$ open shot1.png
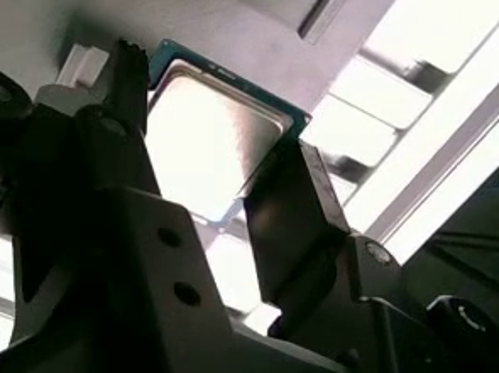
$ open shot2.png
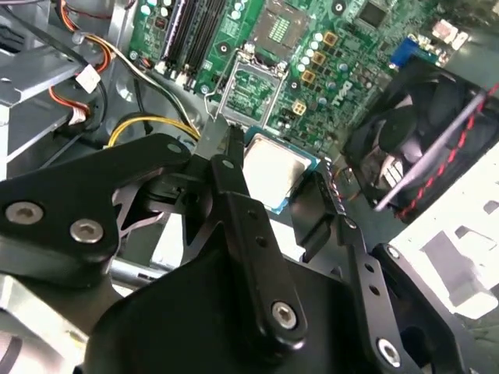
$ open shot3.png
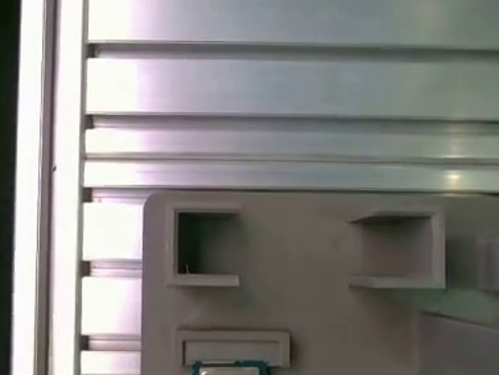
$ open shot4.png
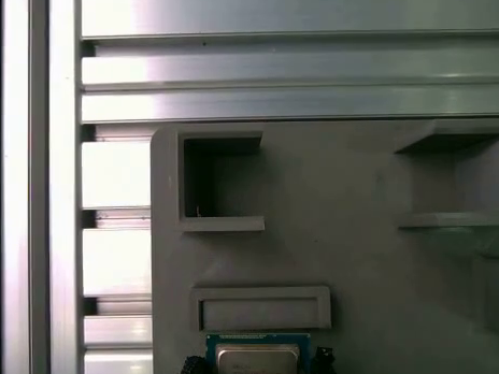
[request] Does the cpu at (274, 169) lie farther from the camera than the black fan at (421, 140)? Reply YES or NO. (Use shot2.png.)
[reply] NO
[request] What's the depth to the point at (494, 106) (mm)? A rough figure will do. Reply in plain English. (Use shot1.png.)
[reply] Looks like 228 mm.
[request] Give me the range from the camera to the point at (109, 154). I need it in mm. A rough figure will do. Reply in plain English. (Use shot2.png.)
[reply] Close to 91 mm.
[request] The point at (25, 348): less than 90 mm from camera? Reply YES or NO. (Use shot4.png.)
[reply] NO
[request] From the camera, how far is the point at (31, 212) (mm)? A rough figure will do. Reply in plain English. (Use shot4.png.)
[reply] It's about 192 mm away.
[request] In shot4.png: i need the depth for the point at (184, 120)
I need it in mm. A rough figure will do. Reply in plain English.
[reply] 199 mm or so.
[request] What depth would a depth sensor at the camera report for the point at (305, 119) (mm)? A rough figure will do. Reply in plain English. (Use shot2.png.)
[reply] The camera is 321 mm from the point at (305, 119).
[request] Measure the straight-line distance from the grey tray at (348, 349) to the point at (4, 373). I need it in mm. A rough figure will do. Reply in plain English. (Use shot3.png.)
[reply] Around 1012 mm, point to point.
